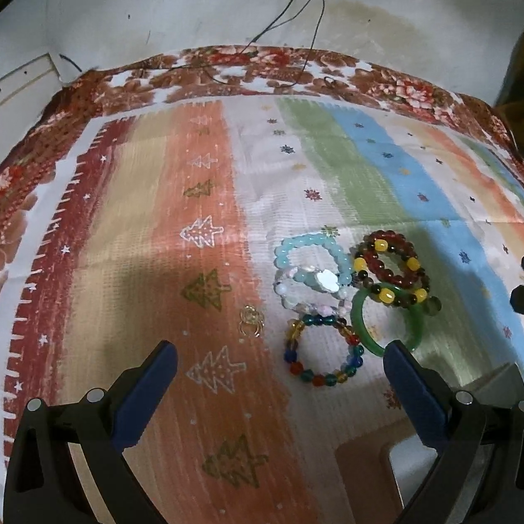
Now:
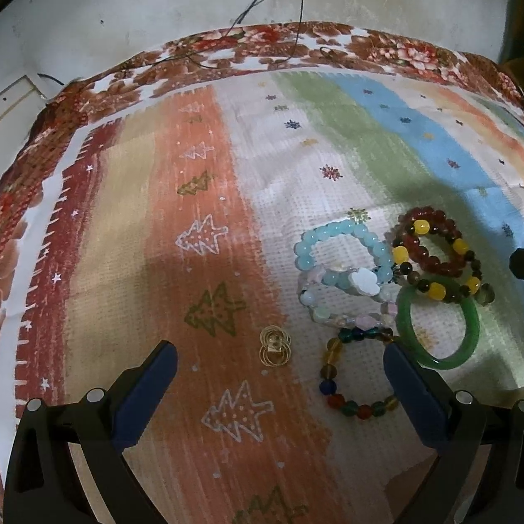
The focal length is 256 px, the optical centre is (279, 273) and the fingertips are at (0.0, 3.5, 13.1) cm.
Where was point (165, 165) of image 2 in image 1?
[173, 169]
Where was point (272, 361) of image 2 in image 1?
[248, 332]
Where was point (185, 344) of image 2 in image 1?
[179, 313]
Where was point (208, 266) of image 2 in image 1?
[204, 256]
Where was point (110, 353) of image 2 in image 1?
[111, 316]
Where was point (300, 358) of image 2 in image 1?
[270, 333]
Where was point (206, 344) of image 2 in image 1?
[196, 315]
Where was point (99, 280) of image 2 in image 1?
[107, 256]
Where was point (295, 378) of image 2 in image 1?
[265, 347]
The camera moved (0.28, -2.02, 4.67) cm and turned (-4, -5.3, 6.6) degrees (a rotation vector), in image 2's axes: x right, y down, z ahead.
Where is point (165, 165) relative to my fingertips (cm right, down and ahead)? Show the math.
In image 1: (173, 169)
Lens distortion: large, but it mostly cancels out here
Without the rotation = (173, 169) rotated by (4, 5.3, -6.6) degrees = (185, 163)
Parallax in x = 185 - 165 = 20 px
Pixels from centre = 185 - 279 = -94 px
Depth = (focal length * move right - pixels from centre * move ahead) / parallax = (256 * 0.28 - (-94) * 4.67) / 20 = (71.68 - (-438.98)) / 20 = 510.66 / 20 = 25.5 cm
Right of the camera ≈ -13.2 cm
Down from the camera ≈ -12.4 cm
Offset = (right, down, depth) - fingertips = (-13.2, -12.4, 25.5) - (0.0, 3.5, 13.1) = (-13.2, -15.9, 12.4) cm
If I closed now, would that point be between the fingertips? no
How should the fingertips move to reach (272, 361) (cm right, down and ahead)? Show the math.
In image 1: (248, 332)
Lens distortion: small
Without the rotation = (248, 332) rotated by (4, 5.3, -6.6) degrees = (278, 315)
Parallax in y = 315 - 361 = -46 px
Pixels from centre = 315 - 273 = 42 px
Depth = (focal length * move down - pixels from centre * move ahead) / parallax = (256 * (-2.02) - 42 * 4.67) / (-46) = (-517.12 - 196.14) / (-46) = -713.26 / (-46) = 15.5 cm
Right of the camera ≈ -0.5 cm
Down from the camera ≈ 5.6 cm
Offset = (right, down, depth) - fingertips = (-0.5, 5.6, 15.5) - (0.0, 3.5, 13.1) = (-0.5, 2.1, 2.4) cm
If I closed now, would that point be between the fingertips? no
